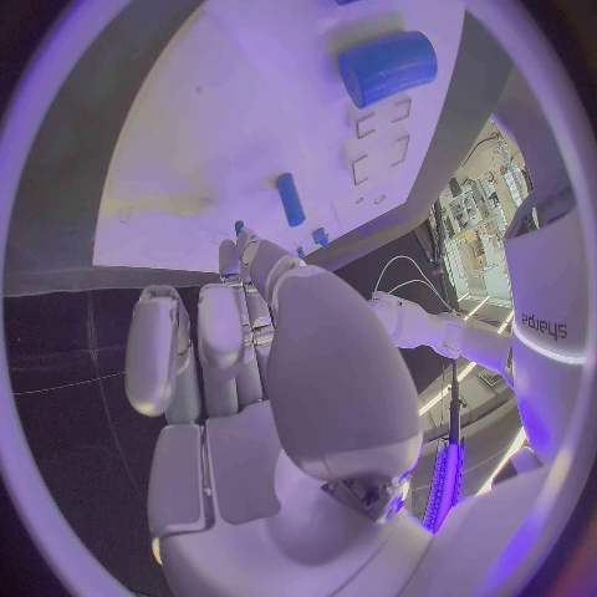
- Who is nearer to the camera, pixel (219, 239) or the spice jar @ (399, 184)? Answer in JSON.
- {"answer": null}
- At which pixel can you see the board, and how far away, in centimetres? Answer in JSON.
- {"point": [224, 138], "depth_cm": 9.8}
